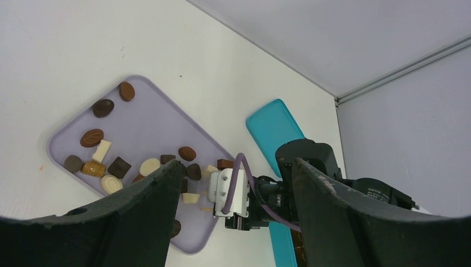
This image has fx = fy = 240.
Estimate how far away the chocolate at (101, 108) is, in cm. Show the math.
Real size ≈ 3.5 cm
Opposite edges: (95, 115), (110, 100)
Size in the image = sqrt((110 - 95)^2 + (115 - 100)^2) = 21 px
Depth = focal length * real size / size in the image = 240 * 3.5 / 21 = 40.0 cm
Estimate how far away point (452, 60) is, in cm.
76.2
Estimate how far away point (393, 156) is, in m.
0.82
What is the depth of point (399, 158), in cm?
80.1
